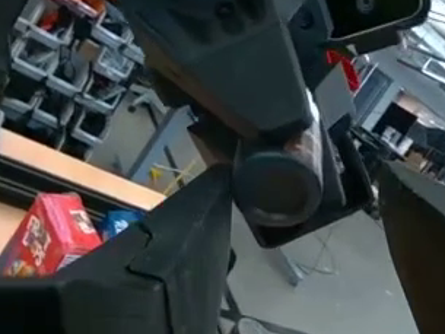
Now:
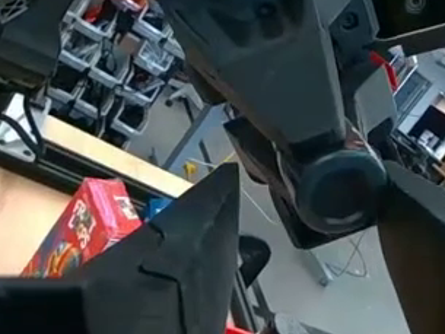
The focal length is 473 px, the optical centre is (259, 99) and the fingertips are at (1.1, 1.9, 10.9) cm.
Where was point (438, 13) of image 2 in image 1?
[387, 13]
